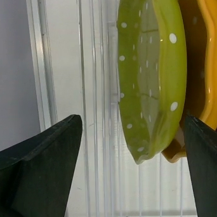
If you want to line up with the orange plate seen at (214,45), is it a left or a right move? -> right
how far forward must the claw go to be level with the yellow-green plate seen at (152,58) -> 53 mm
Please estimate how far the orange plate seen at (214,45) lies ahead of the gripper tips along its pointing axis. -> 45 mm
lateral delta fingertips to the yellow-green plate seen at (152,58) -> 14 mm right
